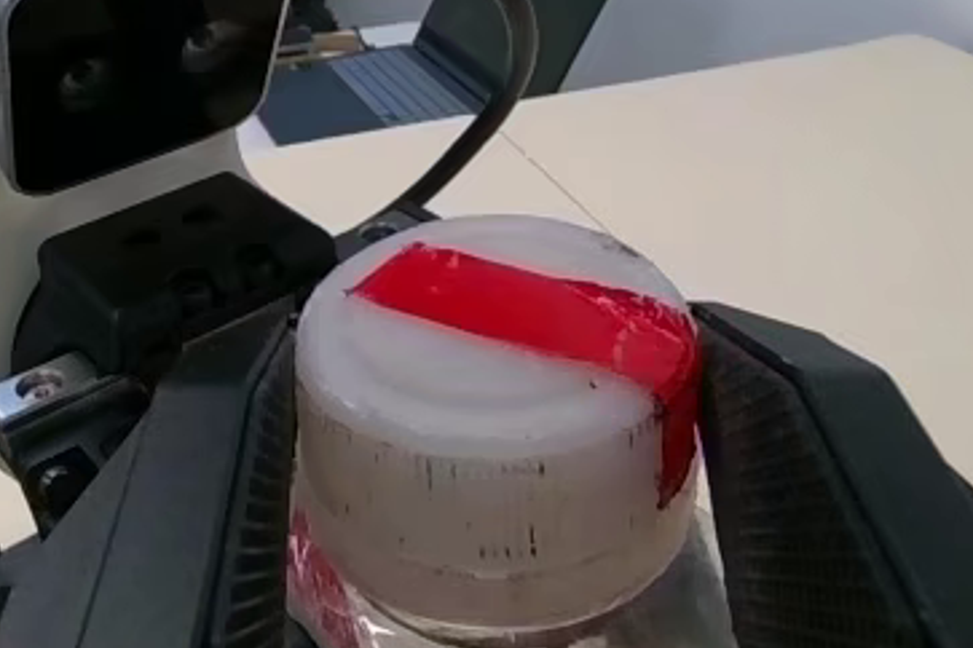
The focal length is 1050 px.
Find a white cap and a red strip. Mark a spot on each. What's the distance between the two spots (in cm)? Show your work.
White cap: pixel (478, 486), depth ≈ 8.3 cm
Red strip: pixel (620, 330), depth ≈ 9.0 cm
Offset in the image plane ≈ 1.7 cm
Depth offset = 9.0 - 8.3 = 0.7 cm
Distance = √(offset in the image plane² + depth offset²) = √(1.7² + 0.7²) = 1.8 cm
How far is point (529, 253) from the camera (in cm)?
10.0
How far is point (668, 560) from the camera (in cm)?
9.5
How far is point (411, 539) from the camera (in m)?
0.089
